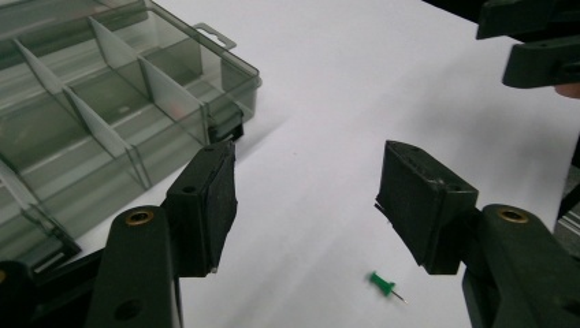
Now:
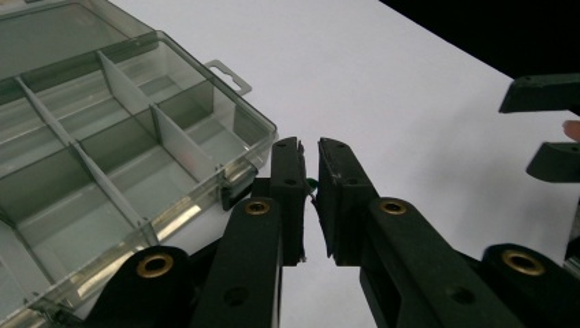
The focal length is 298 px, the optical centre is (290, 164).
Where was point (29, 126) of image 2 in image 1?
[31, 92]
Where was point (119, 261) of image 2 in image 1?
[109, 185]
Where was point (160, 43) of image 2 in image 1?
[149, 12]
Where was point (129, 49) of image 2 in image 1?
[119, 18]
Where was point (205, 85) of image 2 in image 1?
[191, 43]
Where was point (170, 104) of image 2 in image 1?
[160, 62]
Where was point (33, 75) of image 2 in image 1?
[30, 40]
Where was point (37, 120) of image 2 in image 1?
[39, 87]
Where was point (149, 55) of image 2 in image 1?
[141, 26]
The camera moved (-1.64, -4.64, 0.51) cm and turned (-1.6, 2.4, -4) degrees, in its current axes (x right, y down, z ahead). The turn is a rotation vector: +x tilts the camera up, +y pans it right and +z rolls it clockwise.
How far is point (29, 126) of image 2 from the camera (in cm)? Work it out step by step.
Match in image 1: (31, 92)
Lens distortion: small
With the camera's turn undone = (31, 92) rotated by (1.6, -2.4, 4) degrees = (12, 61)
Shift in y = 61 - 126 = -65 px
Pixels from centre = 61 - 164 = -103 px
Depth = (focal length × move down - pixels from centre × move ahead) / shift = (298 × (-4.64) - (-103) × 0.51) / (-65) = (-1382.72 - (-52.53)) / (-65) = -1330.19 / (-65) = 20.5 cm
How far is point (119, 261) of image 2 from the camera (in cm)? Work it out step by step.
Match in image 1: (109, 185)
Lens distortion: small
With the camera's turn undone = (109, 185) rotated by (1.6, -2.4, 4) degrees = (91, 164)
Shift in y = 164 - 261 = -97 px
Pixels from centre = 164 - 164 = 0 px
Depth = (focal length × move down - pixels from centre × move ahead) / shift = (298 × (-4.64) - 0 × 0.51) / (-97) = (-1382.72 - 0) / (-97) = -1382.72 / (-97) = 14.3 cm
